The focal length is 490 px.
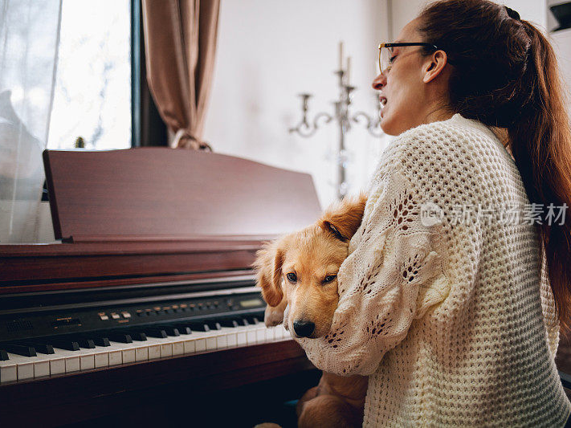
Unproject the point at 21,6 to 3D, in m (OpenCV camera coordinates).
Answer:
(-1.09, -0.86, 2.02)

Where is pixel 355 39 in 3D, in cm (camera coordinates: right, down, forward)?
(54, -135, 384)

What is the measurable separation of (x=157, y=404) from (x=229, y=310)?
377mm

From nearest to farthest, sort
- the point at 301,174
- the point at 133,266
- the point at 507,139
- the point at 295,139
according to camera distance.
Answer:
the point at 507,139
the point at 133,266
the point at 301,174
the point at 295,139

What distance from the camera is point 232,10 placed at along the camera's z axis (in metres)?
2.96

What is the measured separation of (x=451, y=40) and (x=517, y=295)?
2.06ft

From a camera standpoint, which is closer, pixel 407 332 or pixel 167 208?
pixel 407 332

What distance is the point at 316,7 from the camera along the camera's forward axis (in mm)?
3518

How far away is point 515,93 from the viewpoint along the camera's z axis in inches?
46.3

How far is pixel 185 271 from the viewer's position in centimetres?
163

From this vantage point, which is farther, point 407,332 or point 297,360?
point 297,360

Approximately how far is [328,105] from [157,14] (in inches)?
60.5

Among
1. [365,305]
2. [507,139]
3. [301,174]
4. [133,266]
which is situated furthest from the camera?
[301,174]

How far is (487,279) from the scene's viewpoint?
3.28 feet

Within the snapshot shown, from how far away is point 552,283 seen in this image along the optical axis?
122 centimetres

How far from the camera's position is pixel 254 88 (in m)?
3.10

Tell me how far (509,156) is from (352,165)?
8.93ft

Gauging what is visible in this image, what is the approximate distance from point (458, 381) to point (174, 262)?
37.8 inches

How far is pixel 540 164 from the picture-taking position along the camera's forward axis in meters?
1.16

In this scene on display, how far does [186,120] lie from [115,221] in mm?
1031

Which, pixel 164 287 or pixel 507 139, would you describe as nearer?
pixel 507 139

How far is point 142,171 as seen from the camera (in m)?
1.78

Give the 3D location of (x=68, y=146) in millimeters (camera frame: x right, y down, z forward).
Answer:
(-1053, -327, 2383)
